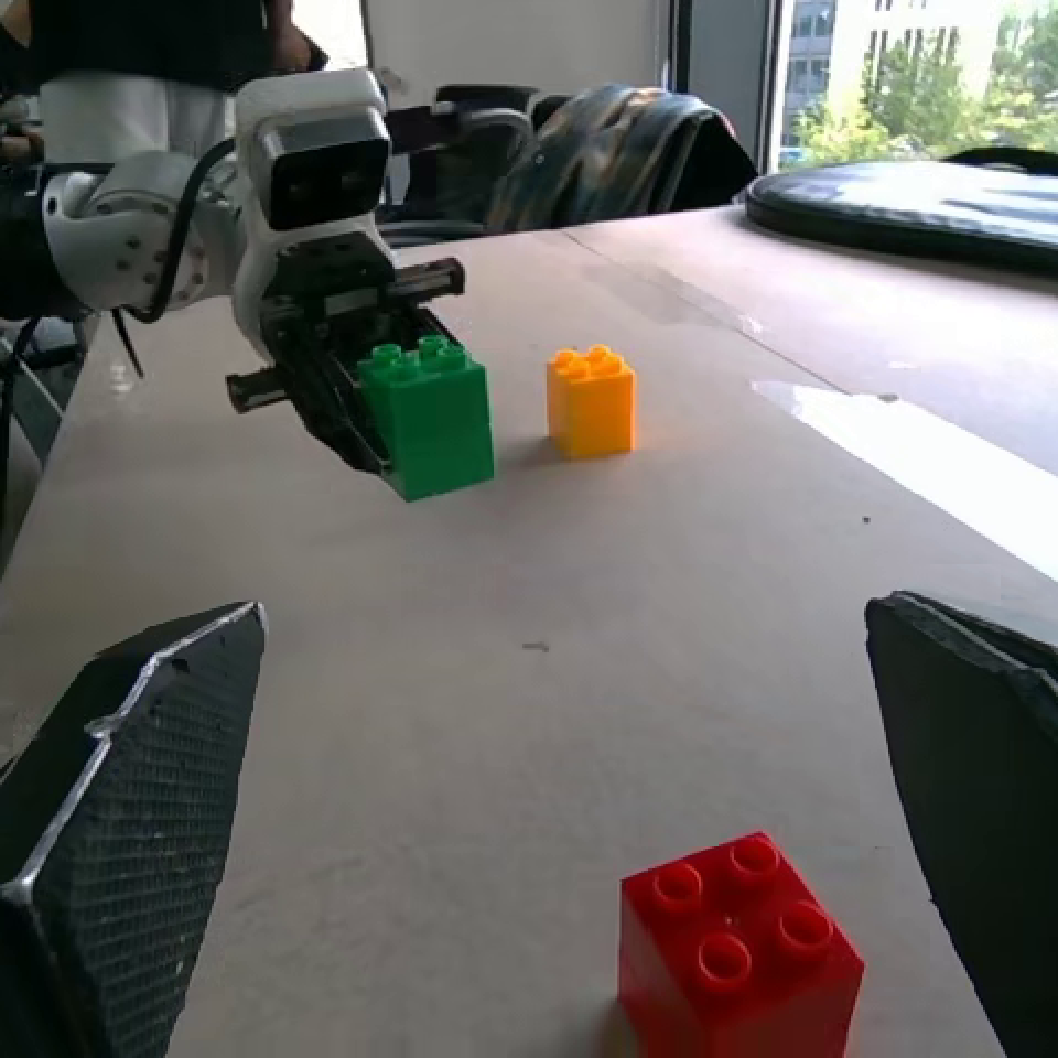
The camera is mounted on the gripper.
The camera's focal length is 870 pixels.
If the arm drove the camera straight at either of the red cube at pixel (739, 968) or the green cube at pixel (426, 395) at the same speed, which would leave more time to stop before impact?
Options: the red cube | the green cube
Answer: the green cube
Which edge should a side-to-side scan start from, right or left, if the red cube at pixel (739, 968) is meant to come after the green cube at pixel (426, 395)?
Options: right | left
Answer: left
